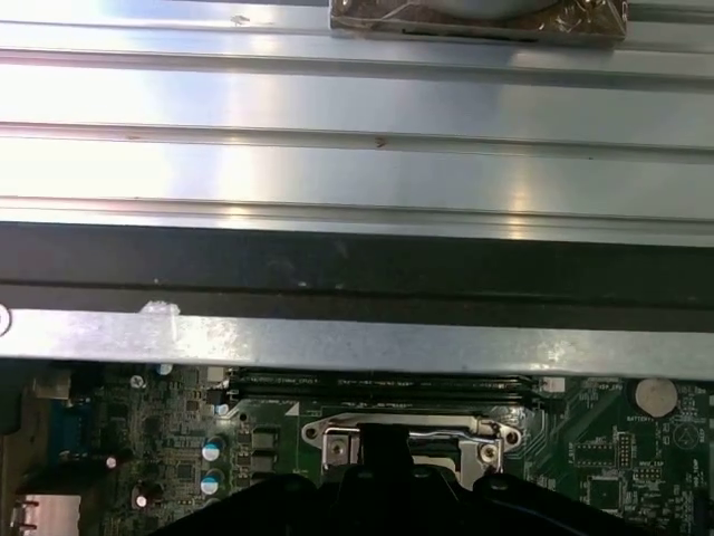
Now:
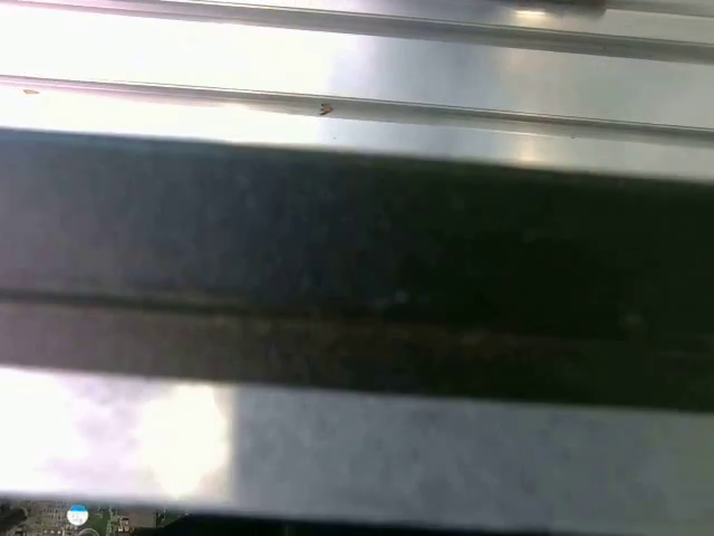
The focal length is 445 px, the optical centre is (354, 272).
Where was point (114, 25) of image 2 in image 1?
[202, 81]
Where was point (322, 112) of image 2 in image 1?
[379, 145]
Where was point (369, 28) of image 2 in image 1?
[411, 75]
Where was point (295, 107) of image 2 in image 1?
[353, 142]
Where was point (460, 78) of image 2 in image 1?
[486, 113]
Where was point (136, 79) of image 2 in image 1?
[222, 125]
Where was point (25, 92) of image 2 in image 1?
[131, 139]
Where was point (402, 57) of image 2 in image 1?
[438, 97]
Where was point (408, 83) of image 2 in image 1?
[445, 118]
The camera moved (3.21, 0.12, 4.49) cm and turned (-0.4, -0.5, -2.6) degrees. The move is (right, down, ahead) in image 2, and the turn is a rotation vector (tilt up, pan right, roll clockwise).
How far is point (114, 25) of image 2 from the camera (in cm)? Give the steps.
In image 1: (202, 81)
Lens distortion: small
Corrected for the turn = (202, 81) rotated by (0.4, 0.5, 2.6) degrees = (215, 71)
Shift in x = 215 - 114 = 101 px
Pixels from centre = 215 - 354 = -139 px
Depth = (focal length · move right - pixels from centre · move ahead) / shift = (445 · 3.21 - (-139) · 4.49) / 101 = (1428.45 - (-624.11)) / 101 = 2052.56 / 101 = 20.3 cm
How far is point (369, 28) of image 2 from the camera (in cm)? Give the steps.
In image 1: (411, 75)
Lens distortion: small
Corrected for the turn = (411, 75) rotated by (0.4, 0.5, 2.6) degrees = (424, 74)
Shift in x = 424 - 369 = 55 px
Pixels from centre = 424 - 354 = 70 px
Depth = (focal length · move right - pixels from centre · move ahead) / shift = (445 · 3.21 - 70 · 4.49) / 55 = (1428.45 - 314.3) / 55 = 1114.15 / 55 = 20.3 cm
